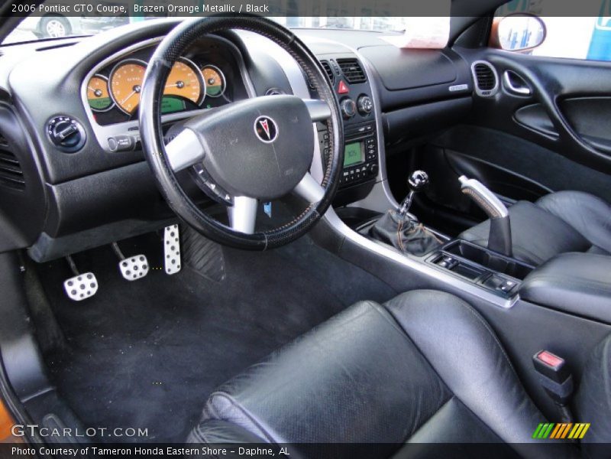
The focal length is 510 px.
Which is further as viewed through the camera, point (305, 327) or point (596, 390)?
point (305, 327)

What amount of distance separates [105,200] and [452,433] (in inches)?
37.4

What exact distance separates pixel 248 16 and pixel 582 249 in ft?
4.14

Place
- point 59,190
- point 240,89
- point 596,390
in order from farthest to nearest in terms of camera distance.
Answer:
point 240,89, point 59,190, point 596,390

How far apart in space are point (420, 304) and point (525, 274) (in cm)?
40

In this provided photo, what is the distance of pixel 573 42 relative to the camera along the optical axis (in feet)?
9.22

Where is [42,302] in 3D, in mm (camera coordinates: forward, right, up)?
(1562, -803, -223)

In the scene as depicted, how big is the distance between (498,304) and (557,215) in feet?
2.27

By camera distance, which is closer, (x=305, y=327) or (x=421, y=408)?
(x=421, y=408)

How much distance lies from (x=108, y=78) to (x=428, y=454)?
41.0 inches

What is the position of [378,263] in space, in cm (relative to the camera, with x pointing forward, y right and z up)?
(153, 22, -10)

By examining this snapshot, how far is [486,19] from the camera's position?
2477mm

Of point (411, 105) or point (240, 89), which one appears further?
point (411, 105)

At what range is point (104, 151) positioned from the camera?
119 cm

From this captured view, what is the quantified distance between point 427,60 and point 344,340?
5.16ft

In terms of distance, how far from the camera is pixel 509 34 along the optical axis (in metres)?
2.46

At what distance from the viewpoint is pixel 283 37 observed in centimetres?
112

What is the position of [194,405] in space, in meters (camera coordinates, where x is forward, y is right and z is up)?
(1.55, -0.34, -0.53)

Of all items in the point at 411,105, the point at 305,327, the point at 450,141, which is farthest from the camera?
the point at 450,141

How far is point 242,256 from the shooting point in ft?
5.96

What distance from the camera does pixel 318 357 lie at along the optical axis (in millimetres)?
1066

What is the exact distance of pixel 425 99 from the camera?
219 centimetres

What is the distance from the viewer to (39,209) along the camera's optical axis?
1212mm
